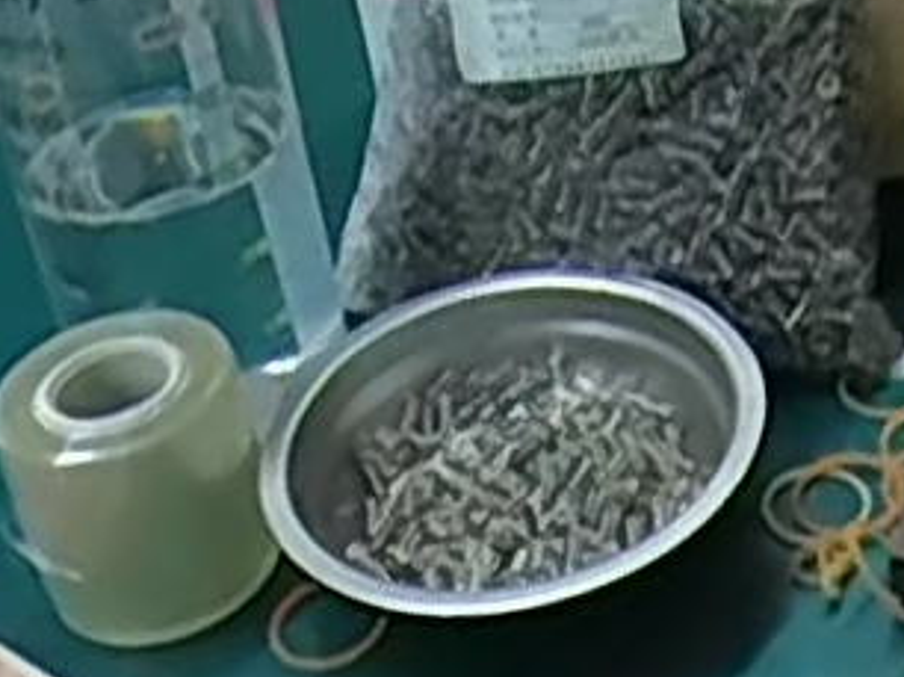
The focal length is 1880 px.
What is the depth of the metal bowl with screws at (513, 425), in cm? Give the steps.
Edge pixels: (259, 504), (764, 377)
True size ≈ 13.8 cm
Size in pixels = √((764 - 259)² + (504 - 377)²) = 521 px
Distance from the camera = focal length × true size / size in pixels = 1880 × 13.8 / 521 = 49.8 cm
